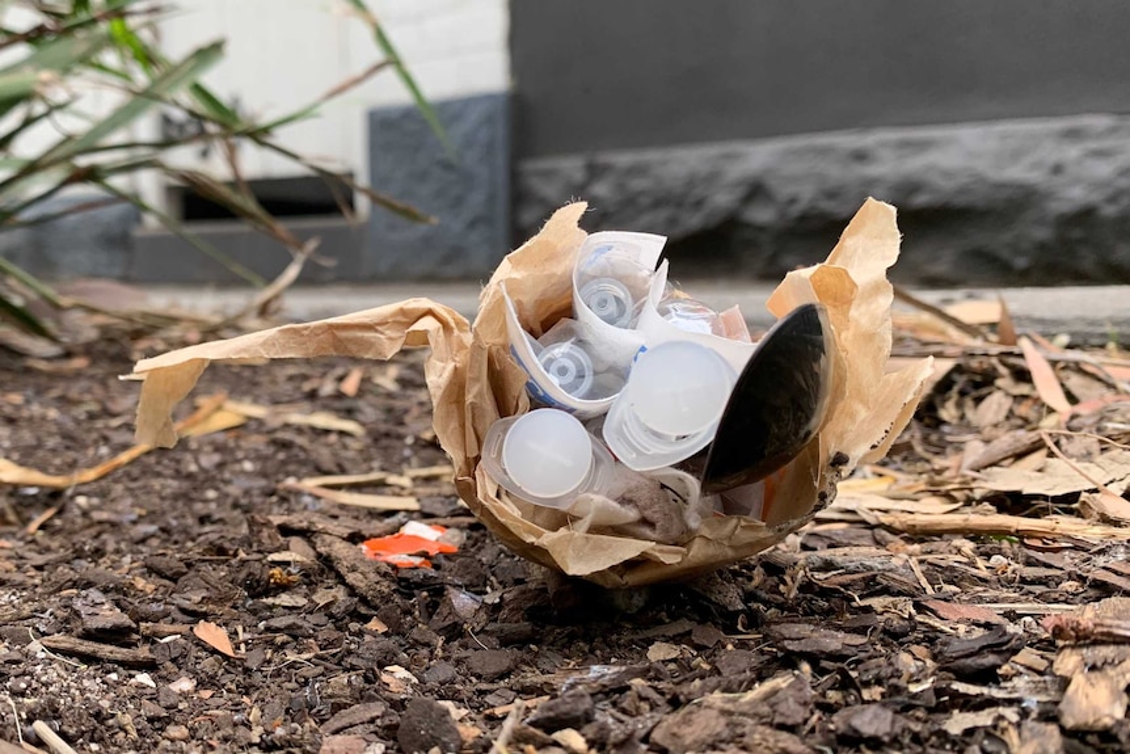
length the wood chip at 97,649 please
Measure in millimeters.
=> About 32 millimetres
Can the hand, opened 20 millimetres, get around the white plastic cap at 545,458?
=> No
